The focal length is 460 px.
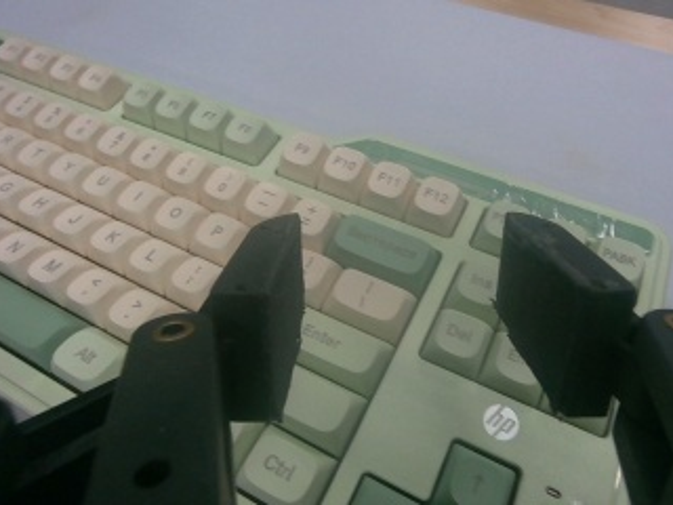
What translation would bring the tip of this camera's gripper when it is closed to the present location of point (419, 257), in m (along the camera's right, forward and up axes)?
(0.011, 0.040, 0.005)

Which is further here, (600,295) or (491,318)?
(491,318)

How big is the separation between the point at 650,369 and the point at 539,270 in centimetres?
2.6

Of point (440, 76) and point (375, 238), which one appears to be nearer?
point (375, 238)

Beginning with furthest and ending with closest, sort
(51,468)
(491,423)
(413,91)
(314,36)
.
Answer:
(314,36) → (413,91) → (491,423) → (51,468)

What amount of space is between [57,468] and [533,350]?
8.0cm

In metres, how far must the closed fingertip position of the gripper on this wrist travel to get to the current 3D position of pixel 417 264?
0.041

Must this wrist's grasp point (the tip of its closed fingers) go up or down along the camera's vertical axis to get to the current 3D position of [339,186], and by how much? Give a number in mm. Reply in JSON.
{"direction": "up", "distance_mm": 32}

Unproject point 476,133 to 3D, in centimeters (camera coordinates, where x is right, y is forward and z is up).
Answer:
(7.7, 24.5, 6.5)

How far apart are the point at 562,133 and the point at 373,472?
8.11 inches

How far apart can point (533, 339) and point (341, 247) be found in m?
0.081

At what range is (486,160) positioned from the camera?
231 mm

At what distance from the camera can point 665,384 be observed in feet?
0.196

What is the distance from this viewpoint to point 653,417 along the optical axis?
6.5 cm

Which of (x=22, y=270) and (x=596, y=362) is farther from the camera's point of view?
(x=22, y=270)

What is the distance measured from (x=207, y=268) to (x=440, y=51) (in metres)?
0.223

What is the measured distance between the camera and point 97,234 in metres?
0.172

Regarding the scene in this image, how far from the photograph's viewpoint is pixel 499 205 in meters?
0.158

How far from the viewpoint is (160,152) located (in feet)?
0.626

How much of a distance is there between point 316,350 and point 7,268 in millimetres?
116

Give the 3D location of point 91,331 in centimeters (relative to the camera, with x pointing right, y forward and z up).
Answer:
(-7.8, 15.2, -2.5)

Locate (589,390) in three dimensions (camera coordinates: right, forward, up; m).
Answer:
(0.045, 0.077, -0.024)

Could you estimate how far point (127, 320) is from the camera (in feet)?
0.492

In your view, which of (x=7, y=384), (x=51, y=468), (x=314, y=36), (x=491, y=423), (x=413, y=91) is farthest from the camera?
(x=314, y=36)

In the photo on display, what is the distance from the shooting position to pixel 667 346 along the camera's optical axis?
0.063 metres

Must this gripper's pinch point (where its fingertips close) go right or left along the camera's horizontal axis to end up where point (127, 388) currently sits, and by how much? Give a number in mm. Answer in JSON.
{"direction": "left", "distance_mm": 44}

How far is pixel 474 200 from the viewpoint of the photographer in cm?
17.0
